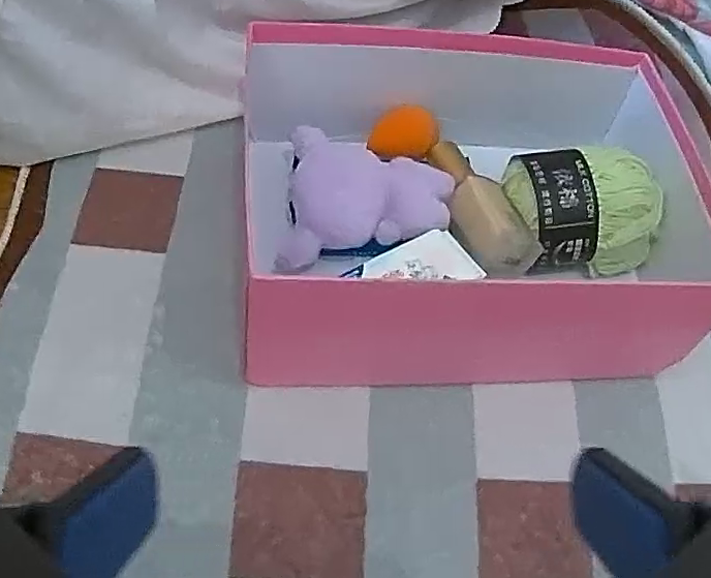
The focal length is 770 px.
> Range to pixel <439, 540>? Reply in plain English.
Pixel <439, 540> lies at roughly 39.9 centimetres from the camera.
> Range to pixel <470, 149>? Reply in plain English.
Pixel <470, 149> lies at roughly 56.3 centimetres from the camera.
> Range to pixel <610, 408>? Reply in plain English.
Pixel <610, 408> lies at roughly 46.3 centimetres from the camera.
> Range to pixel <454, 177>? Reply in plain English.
Pixel <454, 177> lies at roughly 49.5 centimetres from the camera.
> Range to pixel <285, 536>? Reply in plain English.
Pixel <285, 536> lies at roughly 38.8 centimetres from the camera.
